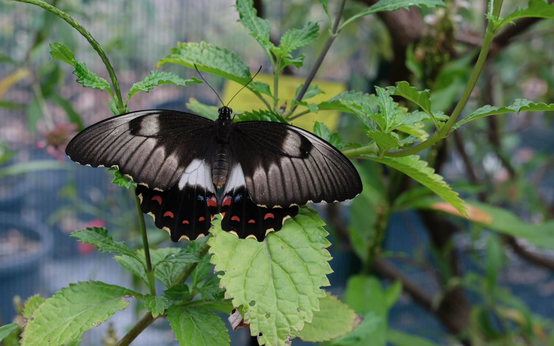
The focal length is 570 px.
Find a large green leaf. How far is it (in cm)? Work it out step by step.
Pixel: (213, 63)
Opposite edges: (171, 48), (268, 87)
Apparent size = √((268 − 171)² + (87 − 48)²) = 105 px
Real size ≈ 4.4 cm
Depth = focal length × real size / apparent size = 570 × 4.4 / 105 = 23.9 cm
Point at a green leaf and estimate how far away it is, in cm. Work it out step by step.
Pixel: (275, 274)
Opposite edges: (260, 343), (301, 207)
Apparent size = √((301 − 260)² + (343 − 207)²) = 142 px
Real size ≈ 4.8 cm
Depth = focal length × real size / apparent size = 570 × 4.8 / 142 = 19.3 cm
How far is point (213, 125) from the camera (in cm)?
25.8
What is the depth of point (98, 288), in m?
0.22
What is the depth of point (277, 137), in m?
0.24
